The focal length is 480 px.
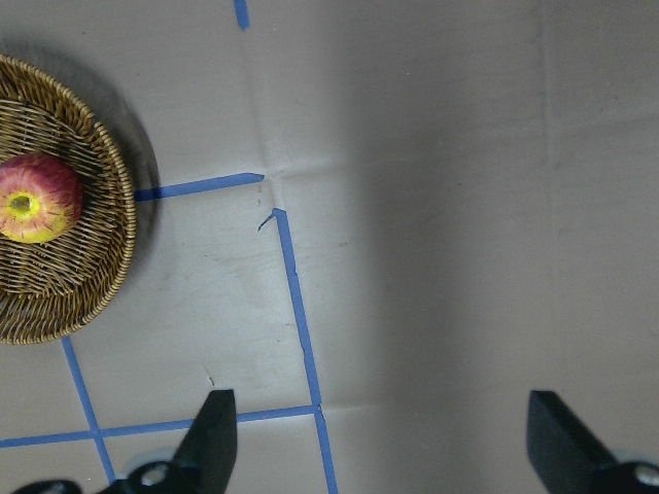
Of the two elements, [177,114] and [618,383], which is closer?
[177,114]

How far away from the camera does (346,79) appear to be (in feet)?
1.29

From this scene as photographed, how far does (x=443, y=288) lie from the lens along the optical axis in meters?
0.44

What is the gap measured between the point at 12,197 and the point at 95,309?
4.34 inches

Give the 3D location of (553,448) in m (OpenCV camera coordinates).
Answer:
(0.053, 0.050, 0.118)

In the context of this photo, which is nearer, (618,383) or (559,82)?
(559,82)

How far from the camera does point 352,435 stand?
48.3 cm

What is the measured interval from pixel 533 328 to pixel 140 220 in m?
0.37

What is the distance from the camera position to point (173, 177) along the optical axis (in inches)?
16.59

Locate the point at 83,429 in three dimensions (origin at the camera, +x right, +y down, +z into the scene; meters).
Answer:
(-0.262, 0.189, 0.494)

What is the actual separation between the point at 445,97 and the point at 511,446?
34.7 cm

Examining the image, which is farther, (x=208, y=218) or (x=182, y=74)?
(x=208, y=218)

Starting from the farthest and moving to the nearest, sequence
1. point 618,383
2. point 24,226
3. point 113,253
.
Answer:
point 618,383
point 113,253
point 24,226

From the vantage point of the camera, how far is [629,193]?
1.344 feet

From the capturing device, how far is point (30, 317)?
1.436ft

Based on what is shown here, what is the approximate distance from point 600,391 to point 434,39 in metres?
0.36

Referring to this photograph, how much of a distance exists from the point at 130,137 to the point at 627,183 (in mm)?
427

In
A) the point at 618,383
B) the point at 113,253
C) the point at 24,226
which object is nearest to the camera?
the point at 24,226

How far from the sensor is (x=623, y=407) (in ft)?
1.54

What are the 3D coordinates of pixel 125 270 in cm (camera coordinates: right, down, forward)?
(-17.9, 2.0, 40.3)

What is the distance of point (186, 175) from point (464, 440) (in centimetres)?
37.1

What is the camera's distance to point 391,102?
397 mm

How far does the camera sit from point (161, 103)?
40.5 centimetres
